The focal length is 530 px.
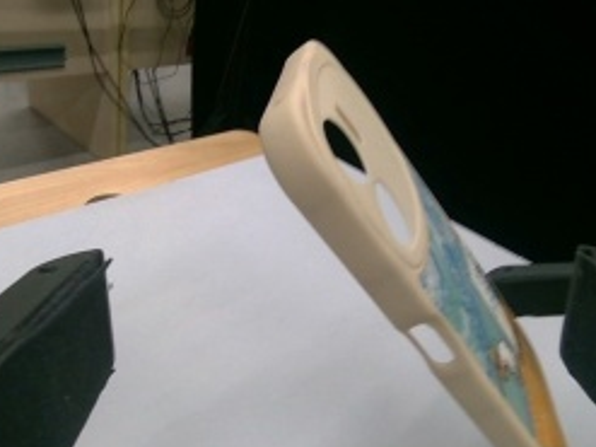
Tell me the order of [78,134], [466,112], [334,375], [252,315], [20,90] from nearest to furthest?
[334,375]
[252,315]
[466,112]
[78,134]
[20,90]

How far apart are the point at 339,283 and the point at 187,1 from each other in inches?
58.63

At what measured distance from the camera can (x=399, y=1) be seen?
1304 mm

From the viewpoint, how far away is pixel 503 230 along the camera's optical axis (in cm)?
127.2

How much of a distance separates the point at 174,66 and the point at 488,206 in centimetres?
109.4

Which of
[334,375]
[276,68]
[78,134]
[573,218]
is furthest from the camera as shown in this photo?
[78,134]

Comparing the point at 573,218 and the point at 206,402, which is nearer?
the point at 206,402

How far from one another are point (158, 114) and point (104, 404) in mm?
1619

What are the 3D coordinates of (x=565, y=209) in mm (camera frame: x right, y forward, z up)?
(576, 1140, 31)

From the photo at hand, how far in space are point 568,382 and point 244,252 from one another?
0.250 m

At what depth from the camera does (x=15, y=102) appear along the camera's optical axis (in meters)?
1.992

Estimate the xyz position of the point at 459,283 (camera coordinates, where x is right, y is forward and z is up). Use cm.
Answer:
(5.3, 17.3, -2.0)

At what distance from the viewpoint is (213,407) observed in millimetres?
291

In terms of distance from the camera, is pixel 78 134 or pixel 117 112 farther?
pixel 78 134

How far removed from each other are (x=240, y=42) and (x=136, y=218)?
1.115 m

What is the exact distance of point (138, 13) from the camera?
5.086 feet

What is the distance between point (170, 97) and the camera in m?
1.777

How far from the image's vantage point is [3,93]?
6.733 ft

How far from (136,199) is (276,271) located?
0.474 feet

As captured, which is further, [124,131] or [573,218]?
[124,131]

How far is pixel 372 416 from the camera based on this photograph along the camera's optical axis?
1.012ft

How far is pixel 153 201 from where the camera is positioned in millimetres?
457

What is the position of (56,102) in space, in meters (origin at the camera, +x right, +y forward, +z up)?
(-0.863, 1.859, 0.431)
